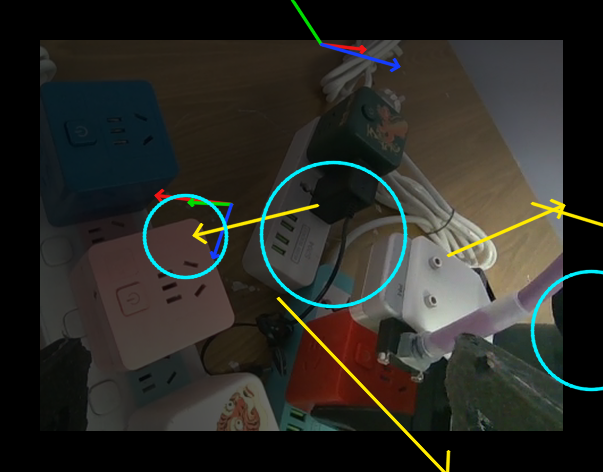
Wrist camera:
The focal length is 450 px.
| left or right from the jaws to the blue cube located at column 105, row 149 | Left |
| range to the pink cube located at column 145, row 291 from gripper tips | 0.12 meters |
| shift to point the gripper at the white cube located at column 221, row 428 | Left 0.02 meters and down 0.11 meters |
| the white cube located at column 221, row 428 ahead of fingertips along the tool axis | 0.07 meters |
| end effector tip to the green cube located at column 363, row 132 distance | 0.27 meters |
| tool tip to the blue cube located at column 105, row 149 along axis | 0.14 meters |
